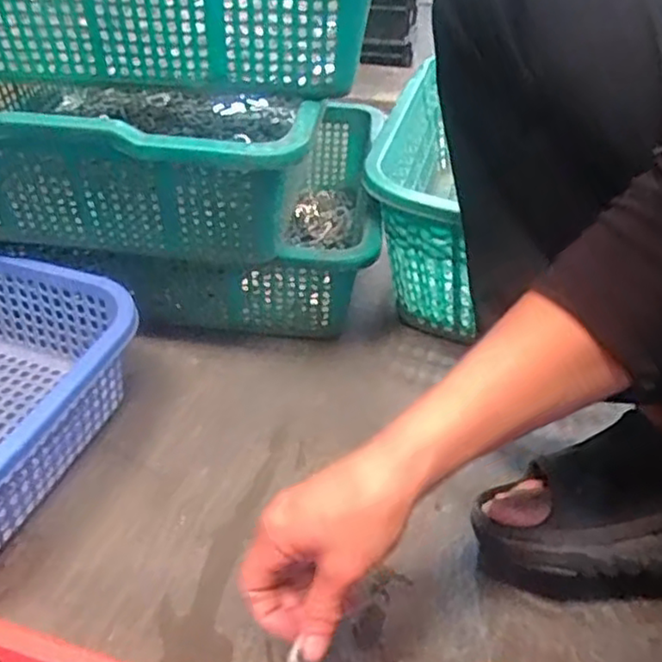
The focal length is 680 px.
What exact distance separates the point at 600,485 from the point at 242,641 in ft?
0.88

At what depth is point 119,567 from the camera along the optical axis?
0.50m

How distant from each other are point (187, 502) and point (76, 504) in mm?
89

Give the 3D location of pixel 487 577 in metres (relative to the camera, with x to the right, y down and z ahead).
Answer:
(0.114, 0.180, 0.505)

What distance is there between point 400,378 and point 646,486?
258mm

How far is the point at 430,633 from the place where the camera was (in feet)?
1.54

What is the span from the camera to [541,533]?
0.47m

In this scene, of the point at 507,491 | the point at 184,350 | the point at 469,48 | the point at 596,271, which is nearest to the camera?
the point at 596,271

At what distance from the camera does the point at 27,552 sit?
501 mm

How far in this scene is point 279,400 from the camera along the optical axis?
2.111ft

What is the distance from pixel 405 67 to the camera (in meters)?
1.66

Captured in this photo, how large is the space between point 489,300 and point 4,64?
0.44m

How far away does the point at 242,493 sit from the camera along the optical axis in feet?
1.82

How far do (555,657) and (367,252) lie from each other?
35.2cm

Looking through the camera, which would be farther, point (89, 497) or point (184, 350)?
point (184, 350)

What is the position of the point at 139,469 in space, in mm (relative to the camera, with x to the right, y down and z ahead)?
(-163, 118, 565)

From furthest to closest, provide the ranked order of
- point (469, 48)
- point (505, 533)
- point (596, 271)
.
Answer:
point (505, 533), point (469, 48), point (596, 271)

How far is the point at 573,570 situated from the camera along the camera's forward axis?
1.504 ft

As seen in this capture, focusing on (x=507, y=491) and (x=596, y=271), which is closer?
(x=596, y=271)

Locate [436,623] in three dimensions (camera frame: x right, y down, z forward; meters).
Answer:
(0.072, 0.203, 0.475)

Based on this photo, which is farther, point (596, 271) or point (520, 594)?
point (520, 594)

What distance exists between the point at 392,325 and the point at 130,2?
40.0 centimetres

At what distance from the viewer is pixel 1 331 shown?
0.66 meters
